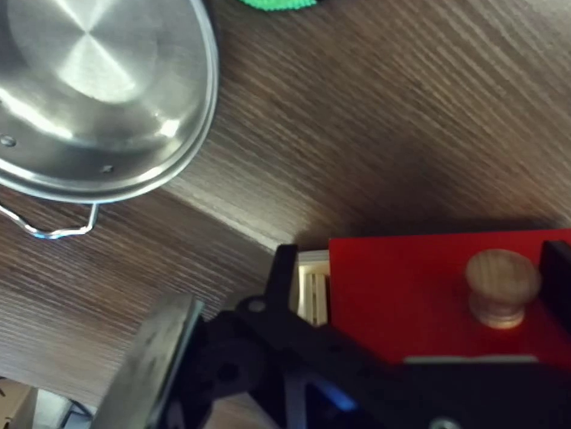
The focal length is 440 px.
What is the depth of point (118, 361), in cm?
25.2
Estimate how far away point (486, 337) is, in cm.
14.1
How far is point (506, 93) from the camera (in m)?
0.17
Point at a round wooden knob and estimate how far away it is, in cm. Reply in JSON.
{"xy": [502, 275], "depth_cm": 14.0}
